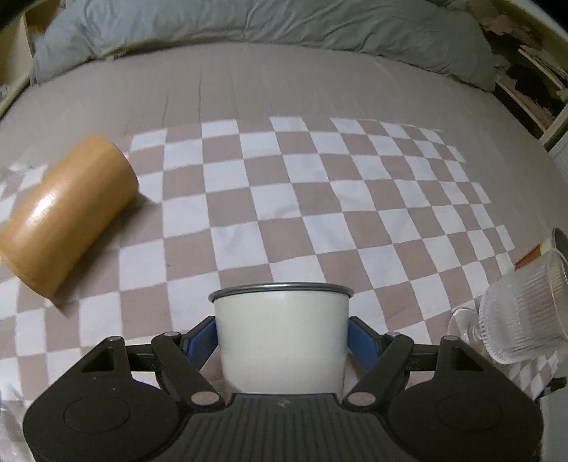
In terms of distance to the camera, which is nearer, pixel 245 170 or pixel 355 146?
pixel 245 170

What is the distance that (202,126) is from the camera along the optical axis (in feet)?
0.86

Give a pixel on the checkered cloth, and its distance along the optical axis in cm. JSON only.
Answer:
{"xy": [284, 199], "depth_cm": 23.4}

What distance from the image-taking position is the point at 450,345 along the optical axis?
7.9 cm

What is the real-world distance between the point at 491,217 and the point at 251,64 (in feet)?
1.94

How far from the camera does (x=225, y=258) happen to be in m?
0.20

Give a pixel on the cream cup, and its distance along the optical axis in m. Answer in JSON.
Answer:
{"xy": [282, 337], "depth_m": 0.106}

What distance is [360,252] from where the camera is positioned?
0.737ft

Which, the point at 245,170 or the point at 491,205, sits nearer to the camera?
the point at 245,170

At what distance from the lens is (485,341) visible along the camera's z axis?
16.0 cm

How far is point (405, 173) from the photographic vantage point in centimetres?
28.2

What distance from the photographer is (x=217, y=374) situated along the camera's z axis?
0.519ft

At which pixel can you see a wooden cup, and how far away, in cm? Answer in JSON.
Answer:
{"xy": [67, 216], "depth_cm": 13.7}

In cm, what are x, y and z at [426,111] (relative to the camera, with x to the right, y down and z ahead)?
(37.6, -38.8, 54.3)

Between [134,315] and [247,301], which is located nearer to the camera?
[247,301]

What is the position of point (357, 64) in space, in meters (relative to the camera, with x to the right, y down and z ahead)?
(0.218, -0.576, 0.606)

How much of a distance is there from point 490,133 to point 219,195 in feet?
3.00

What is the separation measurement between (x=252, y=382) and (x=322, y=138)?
0.27 meters

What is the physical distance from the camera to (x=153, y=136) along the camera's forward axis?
24.4cm

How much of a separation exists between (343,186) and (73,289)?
0.27m
